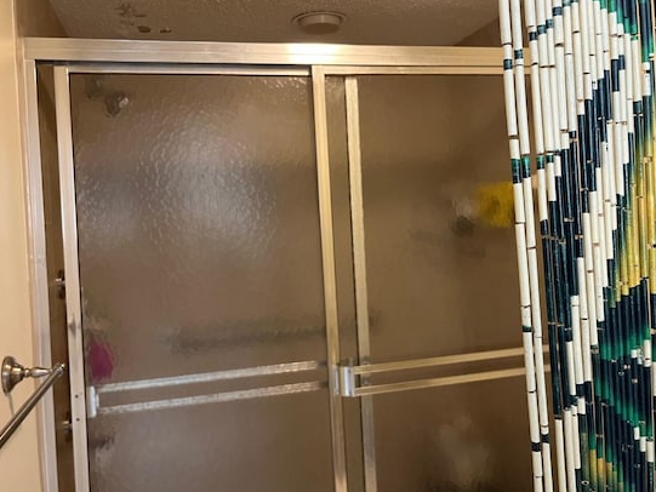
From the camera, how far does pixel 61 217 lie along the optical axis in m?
1.37

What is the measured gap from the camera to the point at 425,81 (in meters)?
1.59

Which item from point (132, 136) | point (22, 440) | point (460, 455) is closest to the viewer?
point (22, 440)

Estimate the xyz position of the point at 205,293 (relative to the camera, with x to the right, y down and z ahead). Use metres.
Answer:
(-0.32, 0.12, 1.47)

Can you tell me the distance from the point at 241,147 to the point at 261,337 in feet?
1.66

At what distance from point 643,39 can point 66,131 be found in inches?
48.6

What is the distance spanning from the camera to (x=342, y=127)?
1.54 metres

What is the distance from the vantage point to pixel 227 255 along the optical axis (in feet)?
4.86

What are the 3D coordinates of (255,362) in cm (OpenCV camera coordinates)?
(-19, 31, 151)

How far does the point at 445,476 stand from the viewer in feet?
5.58

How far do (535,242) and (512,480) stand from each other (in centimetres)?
111

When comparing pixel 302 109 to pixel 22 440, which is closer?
pixel 22 440

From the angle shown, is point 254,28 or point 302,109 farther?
point 254,28

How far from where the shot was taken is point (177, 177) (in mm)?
1438

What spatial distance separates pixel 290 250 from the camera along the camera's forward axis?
4.99ft

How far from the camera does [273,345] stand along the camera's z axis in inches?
59.9

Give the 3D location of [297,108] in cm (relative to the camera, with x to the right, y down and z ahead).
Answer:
(-8, -37, 151)

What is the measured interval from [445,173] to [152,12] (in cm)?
106

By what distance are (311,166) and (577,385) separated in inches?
33.6

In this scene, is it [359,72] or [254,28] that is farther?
[254,28]

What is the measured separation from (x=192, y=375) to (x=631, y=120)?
114cm

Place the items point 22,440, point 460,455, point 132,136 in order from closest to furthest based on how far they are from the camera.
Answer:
point 22,440
point 132,136
point 460,455

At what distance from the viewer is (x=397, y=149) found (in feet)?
5.20
